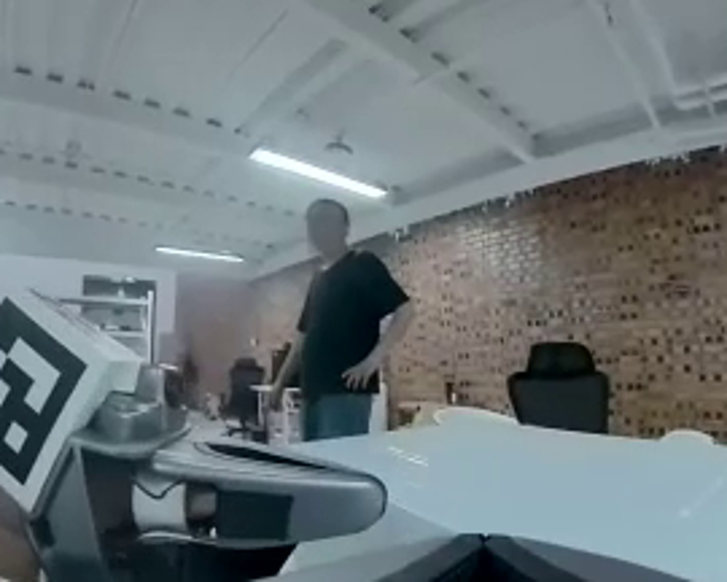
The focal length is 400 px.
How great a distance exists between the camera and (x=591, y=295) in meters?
2.584

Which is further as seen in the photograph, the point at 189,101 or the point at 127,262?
the point at 127,262

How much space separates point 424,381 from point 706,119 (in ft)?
10.570

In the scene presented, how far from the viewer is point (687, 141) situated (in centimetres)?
208.4

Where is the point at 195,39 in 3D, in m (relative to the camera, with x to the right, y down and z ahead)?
(-1.090, -1.523, 2.393)

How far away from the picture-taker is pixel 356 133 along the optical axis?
135.44 inches

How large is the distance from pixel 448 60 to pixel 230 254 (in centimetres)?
452.6

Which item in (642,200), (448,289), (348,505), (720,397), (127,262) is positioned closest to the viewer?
(348,505)

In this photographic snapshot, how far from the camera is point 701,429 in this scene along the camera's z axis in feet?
5.992

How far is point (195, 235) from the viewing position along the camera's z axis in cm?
587.4

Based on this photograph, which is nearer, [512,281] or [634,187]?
[634,187]

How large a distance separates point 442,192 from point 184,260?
3.977 m

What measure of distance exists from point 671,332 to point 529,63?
199.6 centimetres

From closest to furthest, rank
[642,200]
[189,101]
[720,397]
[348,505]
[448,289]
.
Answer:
1. [348,505]
2. [720,397]
3. [642,200]
4. [189,101]
5. [448,289]

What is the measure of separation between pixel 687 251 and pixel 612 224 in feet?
1.934

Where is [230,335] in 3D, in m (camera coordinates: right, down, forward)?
(-2.020, 0.635, 6.299)

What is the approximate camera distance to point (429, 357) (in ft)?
12.529

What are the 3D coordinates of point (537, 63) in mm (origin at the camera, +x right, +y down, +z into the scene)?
(1017, -1505, 2316)

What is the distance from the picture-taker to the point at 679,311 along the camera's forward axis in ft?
6.745

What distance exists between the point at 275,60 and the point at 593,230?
96.95 inches

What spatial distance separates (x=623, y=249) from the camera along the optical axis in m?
2.429

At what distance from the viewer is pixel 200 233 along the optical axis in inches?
229.31

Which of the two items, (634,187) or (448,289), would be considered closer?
(634,187)
